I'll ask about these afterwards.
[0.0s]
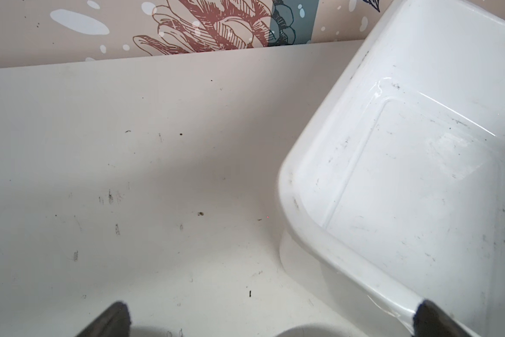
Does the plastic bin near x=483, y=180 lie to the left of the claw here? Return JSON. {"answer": false}
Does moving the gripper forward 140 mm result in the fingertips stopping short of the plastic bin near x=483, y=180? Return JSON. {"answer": true}
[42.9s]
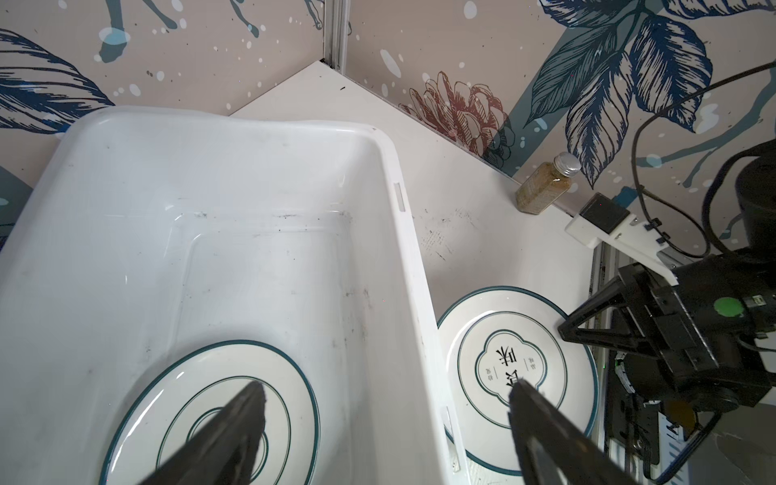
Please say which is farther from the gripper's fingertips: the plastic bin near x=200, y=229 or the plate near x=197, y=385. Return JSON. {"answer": "plastic bin"}
